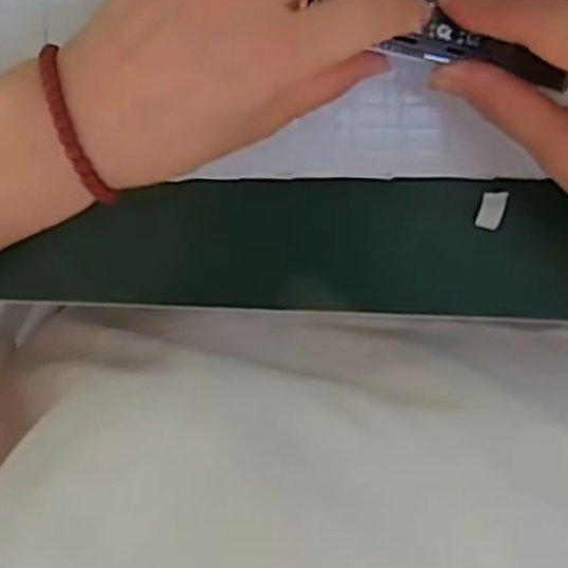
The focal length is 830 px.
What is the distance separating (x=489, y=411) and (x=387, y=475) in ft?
0.181

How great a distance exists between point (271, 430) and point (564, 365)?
0.461 feet

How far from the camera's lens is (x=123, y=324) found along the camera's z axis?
1.309 feet

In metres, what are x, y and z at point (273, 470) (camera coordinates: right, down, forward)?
(-0.004, 0.058, 0.276)

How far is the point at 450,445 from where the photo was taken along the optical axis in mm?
297

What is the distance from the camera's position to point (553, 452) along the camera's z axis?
0.296 m

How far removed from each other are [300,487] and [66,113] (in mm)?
148

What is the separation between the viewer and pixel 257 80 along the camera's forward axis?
10.34 inches

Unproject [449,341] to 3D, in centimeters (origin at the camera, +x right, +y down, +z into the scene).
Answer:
(7.1, 2.4, 37.4)

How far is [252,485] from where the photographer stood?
27.0cm

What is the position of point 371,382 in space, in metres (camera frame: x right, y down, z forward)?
(0.033, 0.037, 0.333)

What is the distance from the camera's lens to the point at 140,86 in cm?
27.5

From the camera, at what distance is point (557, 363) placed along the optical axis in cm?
36.1

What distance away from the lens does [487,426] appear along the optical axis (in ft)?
1.008

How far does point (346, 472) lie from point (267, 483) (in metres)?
0.027

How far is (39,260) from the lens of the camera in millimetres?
621
